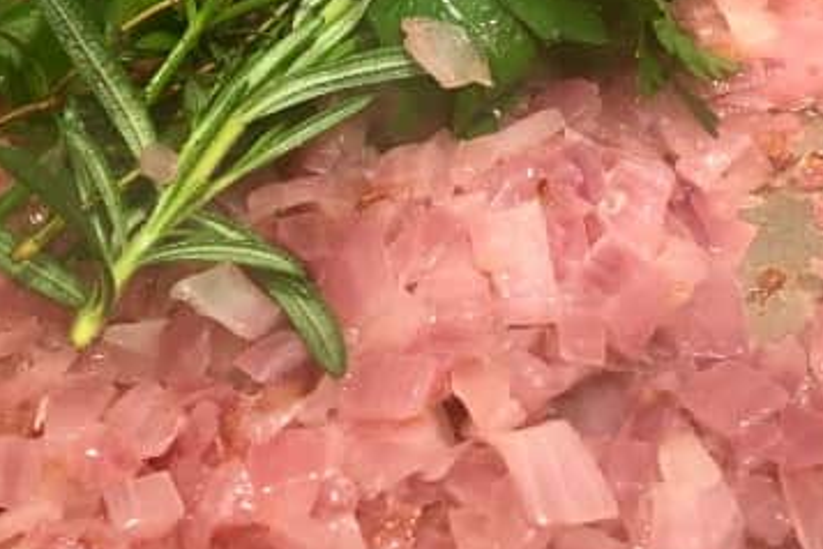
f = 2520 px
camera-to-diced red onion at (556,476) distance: 28.0 cm
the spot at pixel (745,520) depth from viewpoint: 28.4 cm
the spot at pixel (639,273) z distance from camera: 30.2 cm
